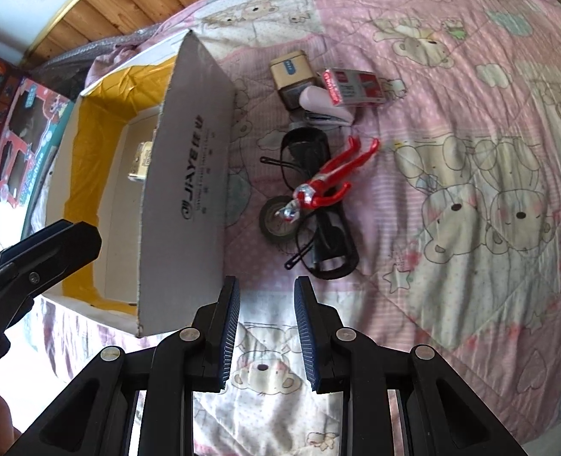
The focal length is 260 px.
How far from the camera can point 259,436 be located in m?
0.214

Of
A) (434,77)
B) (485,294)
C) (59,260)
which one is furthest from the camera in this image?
(434,77)

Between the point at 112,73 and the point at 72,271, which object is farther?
the point at 112,73

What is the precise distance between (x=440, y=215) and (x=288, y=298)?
0.526 feet

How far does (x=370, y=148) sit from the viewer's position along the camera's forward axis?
0.752 ft

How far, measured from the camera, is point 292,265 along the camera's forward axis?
0.245m

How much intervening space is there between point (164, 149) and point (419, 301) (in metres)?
0.245

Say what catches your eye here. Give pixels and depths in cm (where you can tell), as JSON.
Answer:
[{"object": "pink bear-print quilt", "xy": [481, 146], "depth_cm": 20.3}, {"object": "gold tin", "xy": [291, 69], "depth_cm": 23.9}, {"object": "dark tape roll", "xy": [278, 221]}, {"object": "red-and-white packet", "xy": [355, 86], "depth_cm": 22.0}, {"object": "pink stapler", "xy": [321, 101], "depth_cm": 23.0}]

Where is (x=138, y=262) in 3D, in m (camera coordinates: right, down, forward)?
(-0.093, 0.024, 0.156)

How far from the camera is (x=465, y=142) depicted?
209mm

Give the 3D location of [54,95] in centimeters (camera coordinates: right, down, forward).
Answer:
(-49.3, -28.6, 36.6)

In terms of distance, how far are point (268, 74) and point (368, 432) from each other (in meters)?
0.352

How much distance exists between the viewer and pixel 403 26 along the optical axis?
9.81 inches

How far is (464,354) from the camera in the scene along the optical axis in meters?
0.177

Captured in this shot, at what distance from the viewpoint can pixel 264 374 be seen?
9.13 inches

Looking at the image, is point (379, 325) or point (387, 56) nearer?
point (379, 325)

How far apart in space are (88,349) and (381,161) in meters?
0.495

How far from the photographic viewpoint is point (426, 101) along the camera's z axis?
0.229 meters
